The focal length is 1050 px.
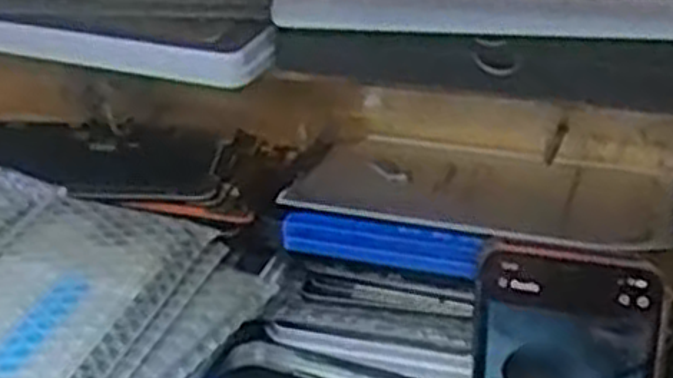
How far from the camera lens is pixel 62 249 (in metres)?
0.458

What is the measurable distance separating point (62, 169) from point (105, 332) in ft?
0.570

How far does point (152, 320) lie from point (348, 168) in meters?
0.124

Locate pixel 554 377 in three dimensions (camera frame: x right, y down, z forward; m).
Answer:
(0.091, 0.079, 0.440)

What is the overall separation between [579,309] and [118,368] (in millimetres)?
185

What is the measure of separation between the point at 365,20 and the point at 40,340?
177mm

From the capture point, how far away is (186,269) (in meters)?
0.458

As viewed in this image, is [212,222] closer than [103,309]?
No

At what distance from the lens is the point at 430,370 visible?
48.7 centimetres

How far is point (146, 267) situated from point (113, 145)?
11.6cm

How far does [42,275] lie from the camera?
17.28 inches

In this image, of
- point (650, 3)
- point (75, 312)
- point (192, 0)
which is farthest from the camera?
point (192, 0)

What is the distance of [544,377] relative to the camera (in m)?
0.442

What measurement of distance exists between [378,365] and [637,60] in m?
0.184

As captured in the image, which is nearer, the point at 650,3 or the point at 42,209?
the point at 650,3

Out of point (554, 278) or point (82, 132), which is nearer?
point (554, 278)

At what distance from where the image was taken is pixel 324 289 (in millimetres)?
507

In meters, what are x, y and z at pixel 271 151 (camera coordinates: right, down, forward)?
(-0.034, -0.020, 0.545)

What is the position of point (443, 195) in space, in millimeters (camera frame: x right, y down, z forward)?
(48, 3, 475)

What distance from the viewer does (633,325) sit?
0.419 metres

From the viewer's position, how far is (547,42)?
0.404 m

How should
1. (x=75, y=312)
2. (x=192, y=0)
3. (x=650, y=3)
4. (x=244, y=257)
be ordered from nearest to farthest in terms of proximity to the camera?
1. (x=650, y=3)
2. (x=75, y=312)
3. (x=192, y=0)
4. (x=244, y=257)

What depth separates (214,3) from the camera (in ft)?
1.496
